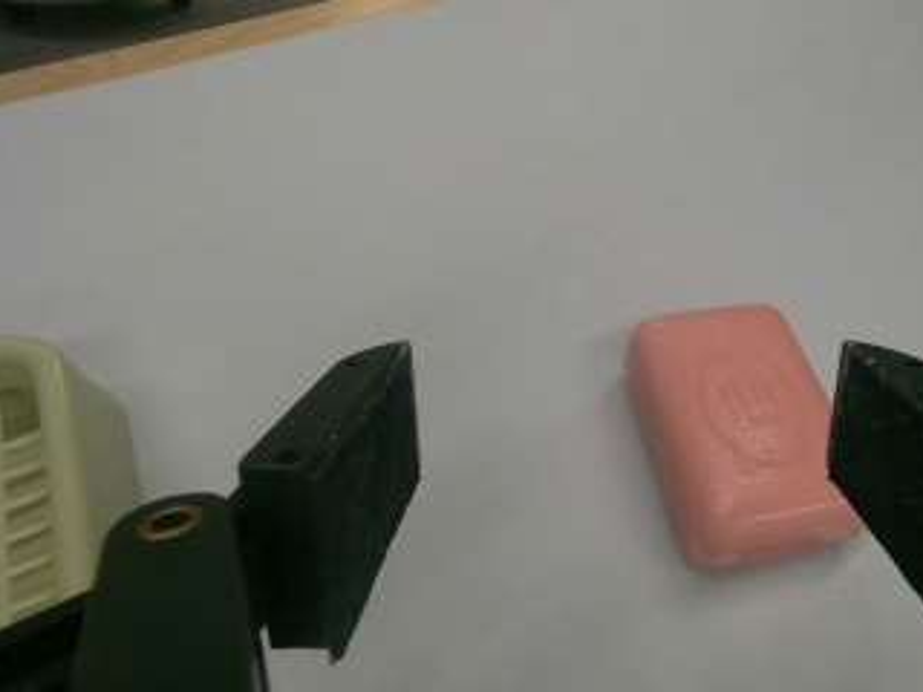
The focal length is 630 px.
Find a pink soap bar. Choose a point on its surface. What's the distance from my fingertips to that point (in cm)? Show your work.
Where the fingertips would meet: at (616, 382), depth ≈ 11.2 cm
Pink soap bar: at (731, 399), depth ≈ 18.0 cm
Ahead = object depth - fingertip depth = 18.0 - 11.2 = 6.8 cm
Right of the fingertips ≈ 4.0 cm
Down from the fingertips ≈ 0.9 cm
Straight-line distance = sqrt(ahead^2 + right^2 + down^2) = sqrt(6.8^2 + 4.0^2 + 0.9^2) = 7.9 cm
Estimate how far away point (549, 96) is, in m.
0.32
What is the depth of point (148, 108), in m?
0.29
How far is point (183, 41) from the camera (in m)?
0.34
